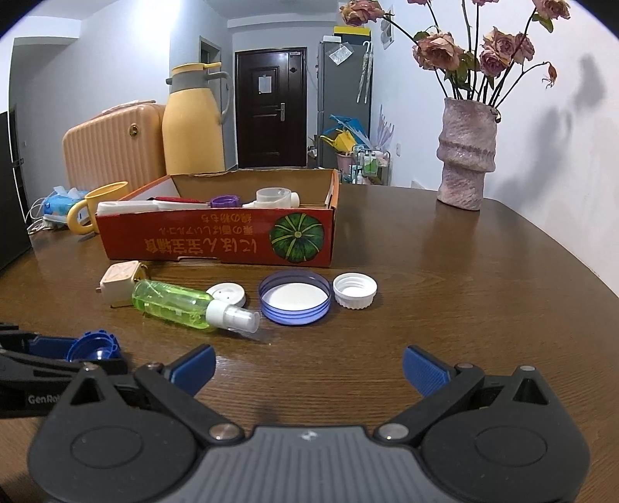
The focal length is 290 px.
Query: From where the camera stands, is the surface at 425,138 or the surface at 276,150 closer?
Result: the surface at 425,138
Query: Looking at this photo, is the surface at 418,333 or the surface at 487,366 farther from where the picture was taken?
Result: the surface at 418,333
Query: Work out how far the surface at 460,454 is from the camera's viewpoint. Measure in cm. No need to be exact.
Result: 4 cm
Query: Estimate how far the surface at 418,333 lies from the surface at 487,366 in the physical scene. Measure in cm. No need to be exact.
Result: 7 cm
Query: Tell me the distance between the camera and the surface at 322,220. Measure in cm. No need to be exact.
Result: 29 cm
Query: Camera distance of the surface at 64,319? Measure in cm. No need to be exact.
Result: 23 cm
